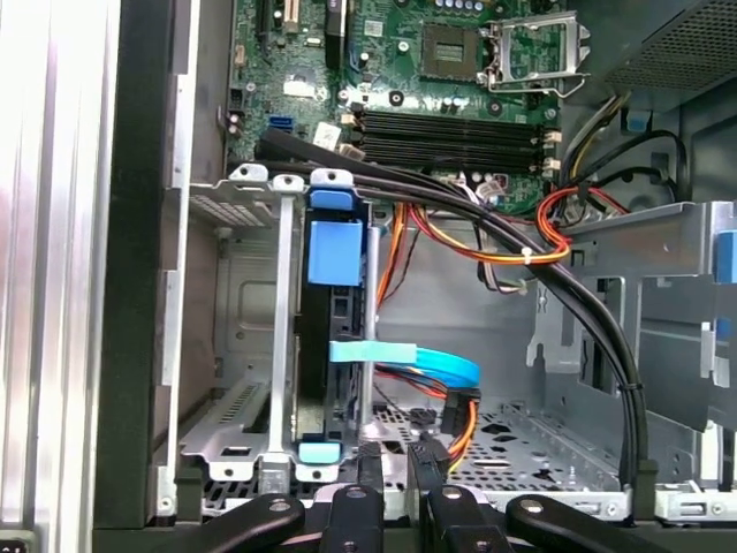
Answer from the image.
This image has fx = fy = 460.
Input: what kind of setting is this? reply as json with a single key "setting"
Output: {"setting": "inside an open metal computer case"}
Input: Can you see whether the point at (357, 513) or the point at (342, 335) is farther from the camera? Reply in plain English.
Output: My answer is the point at (342, 335).
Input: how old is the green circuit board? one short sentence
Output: i can't tell its age from a photo.
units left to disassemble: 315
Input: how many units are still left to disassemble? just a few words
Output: 315 units left
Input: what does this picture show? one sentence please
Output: it's a view into an open metal computer case with a green circuit board at the top, bundles of cables, some blue plastic parts, and black gripper fingers at the bottom edge.
